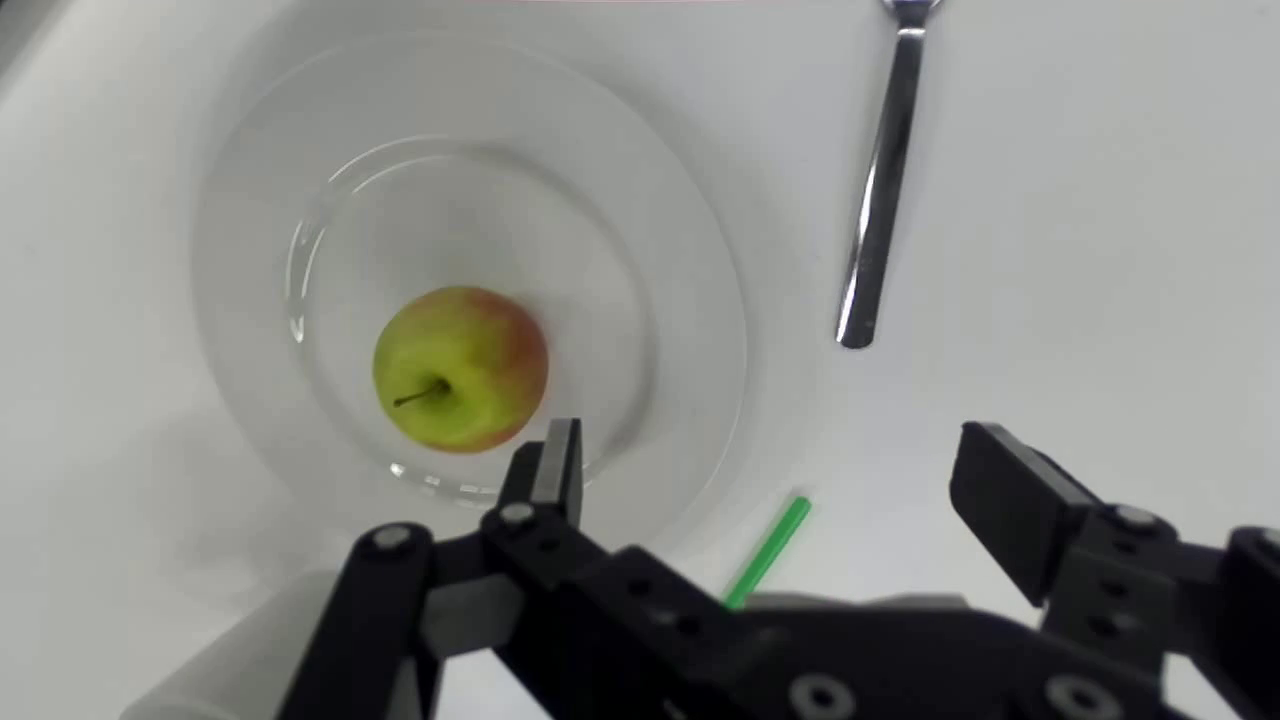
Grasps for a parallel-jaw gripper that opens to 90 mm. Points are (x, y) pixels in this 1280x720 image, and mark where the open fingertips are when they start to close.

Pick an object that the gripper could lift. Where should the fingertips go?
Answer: [[395, 289], [539, 437]]

